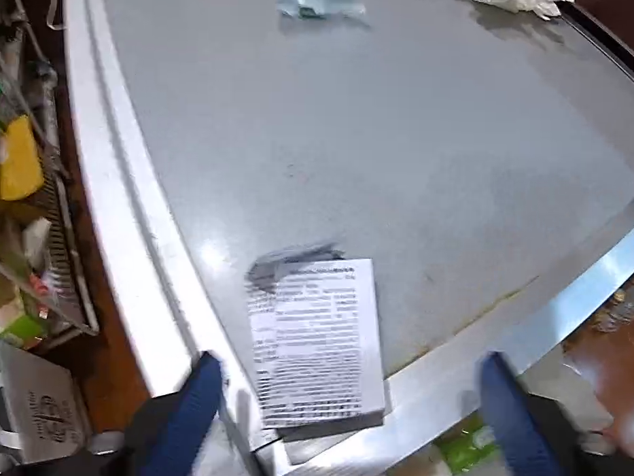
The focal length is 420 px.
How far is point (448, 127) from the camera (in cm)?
21.0
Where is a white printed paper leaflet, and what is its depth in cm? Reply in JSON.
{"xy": [316, 341], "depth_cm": 15.0}
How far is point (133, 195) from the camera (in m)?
0.168
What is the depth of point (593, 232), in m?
0.188
